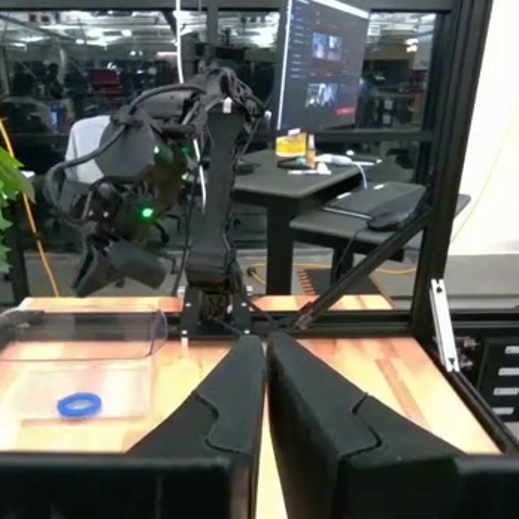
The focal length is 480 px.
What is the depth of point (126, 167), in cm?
51.7
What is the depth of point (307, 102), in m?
1.368
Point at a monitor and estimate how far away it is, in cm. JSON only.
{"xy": [322, 35], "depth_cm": 133.1}
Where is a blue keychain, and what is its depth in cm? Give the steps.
Pixel: (79, 404)
Opposite edges: (57, 404), (100, 404)
Apparent size = 100 − 57 = 43 px
Actual size ≈ 6.1 cm
Distance from the camera = focal length × actual size / apparent size = 480 × 6.1 / 43 = 68.1 cm
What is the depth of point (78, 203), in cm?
54.8
